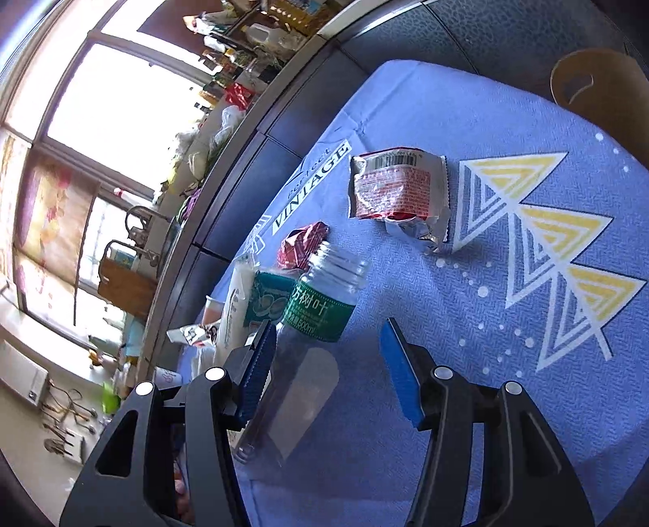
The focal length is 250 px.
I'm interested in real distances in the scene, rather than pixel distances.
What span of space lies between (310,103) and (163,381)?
88.8 cm

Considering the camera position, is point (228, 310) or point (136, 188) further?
point (136, 188)

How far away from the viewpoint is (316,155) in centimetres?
34.4

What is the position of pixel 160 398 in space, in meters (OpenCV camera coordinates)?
(-0.057, 0.045, 0.063)

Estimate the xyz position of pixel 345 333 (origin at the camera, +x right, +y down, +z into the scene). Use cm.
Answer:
(1.4, 4.9, 17.8)

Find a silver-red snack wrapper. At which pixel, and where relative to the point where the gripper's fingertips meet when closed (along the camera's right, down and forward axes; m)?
[398,190], offset (0.045, -0.085, 0.022)

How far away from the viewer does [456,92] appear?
15.8 centimetres

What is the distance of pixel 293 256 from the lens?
0.794 ft

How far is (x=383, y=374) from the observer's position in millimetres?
140

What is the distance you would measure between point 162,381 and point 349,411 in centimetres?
63.9

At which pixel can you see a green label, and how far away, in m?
(312,324), 0.139 m

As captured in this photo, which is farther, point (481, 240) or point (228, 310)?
point (228, 310)

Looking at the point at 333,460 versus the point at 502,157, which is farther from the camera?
the point at 333,460

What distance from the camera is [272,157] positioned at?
65.5 cm

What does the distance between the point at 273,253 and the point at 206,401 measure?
276 mm

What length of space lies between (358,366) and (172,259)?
71.4 centimetres

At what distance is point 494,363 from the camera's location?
9.3 cm

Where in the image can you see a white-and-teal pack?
[252,300]

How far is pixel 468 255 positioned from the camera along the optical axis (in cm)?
12.3

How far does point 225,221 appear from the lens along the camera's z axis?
68.5cm

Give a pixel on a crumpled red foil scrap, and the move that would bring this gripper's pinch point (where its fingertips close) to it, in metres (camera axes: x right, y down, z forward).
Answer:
(302, 243), offset (-0.024, -0.058, 0.106)
